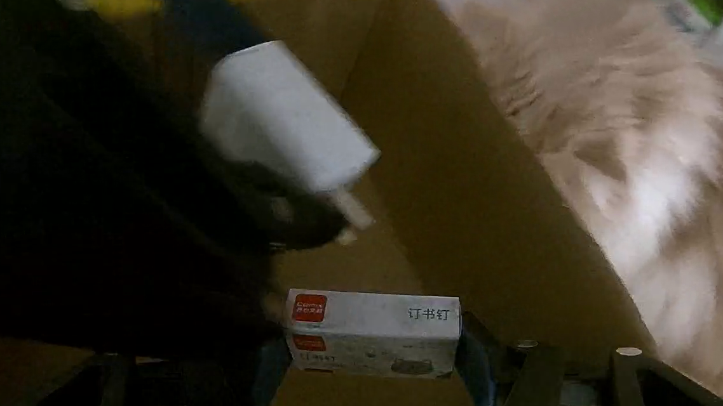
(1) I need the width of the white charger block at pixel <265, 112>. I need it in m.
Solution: 0.032 m wide.
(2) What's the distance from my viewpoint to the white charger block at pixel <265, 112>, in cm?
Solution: Depth: 13.3 cm.
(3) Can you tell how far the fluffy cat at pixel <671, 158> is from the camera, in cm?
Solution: Its depth is about 24.0 cm.
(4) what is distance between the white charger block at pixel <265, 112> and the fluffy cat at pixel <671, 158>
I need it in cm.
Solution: Approximately 23.5 cm.
